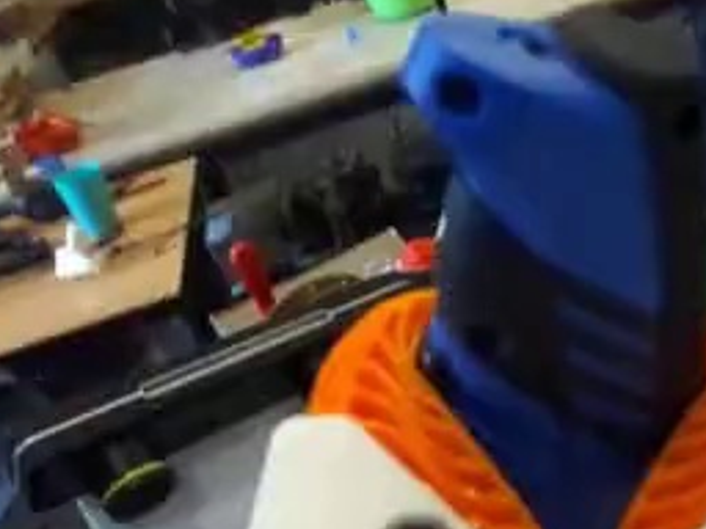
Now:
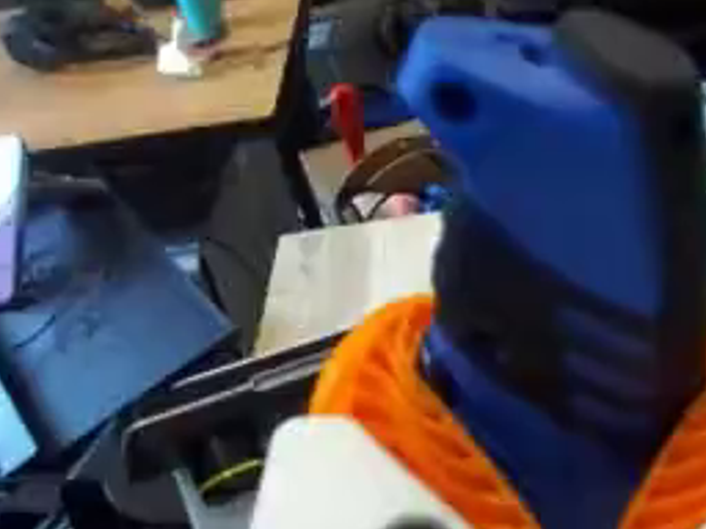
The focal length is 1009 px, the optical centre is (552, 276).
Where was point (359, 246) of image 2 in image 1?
hidden
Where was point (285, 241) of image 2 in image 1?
hidden
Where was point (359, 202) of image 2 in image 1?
hidden
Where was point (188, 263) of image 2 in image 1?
hidden
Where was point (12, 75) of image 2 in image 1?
out of view
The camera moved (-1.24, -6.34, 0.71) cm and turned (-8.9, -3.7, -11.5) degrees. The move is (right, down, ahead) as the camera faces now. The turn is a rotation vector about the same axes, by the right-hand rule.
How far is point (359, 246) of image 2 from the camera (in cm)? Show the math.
Same point in image 1: hidden, so can't triangulate
Estimated depth ≈ 87.0 cm
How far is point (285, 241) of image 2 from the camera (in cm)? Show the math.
Same point in image 1: hidden, so can't triangulate
Estimated depth ≈ 90.3 cm
